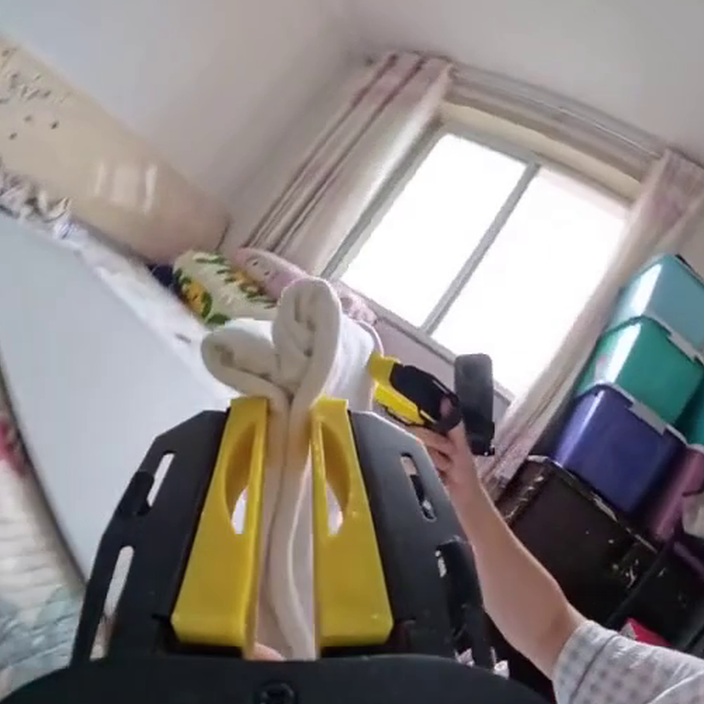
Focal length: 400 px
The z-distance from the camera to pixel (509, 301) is 268.6 centimetres.
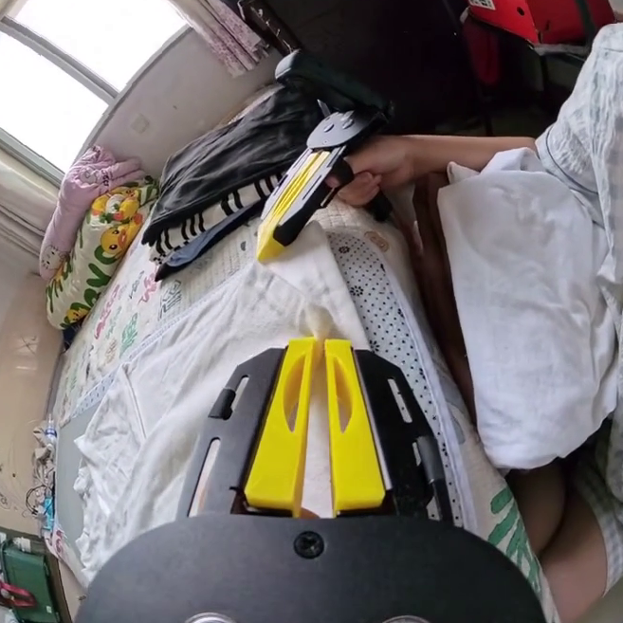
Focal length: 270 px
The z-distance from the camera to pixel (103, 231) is 114.7 centimetres.
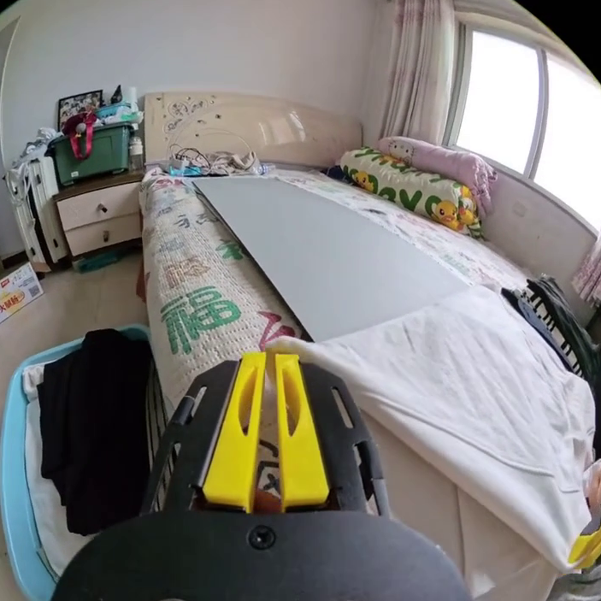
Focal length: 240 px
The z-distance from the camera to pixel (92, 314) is 103.1 centimetres.
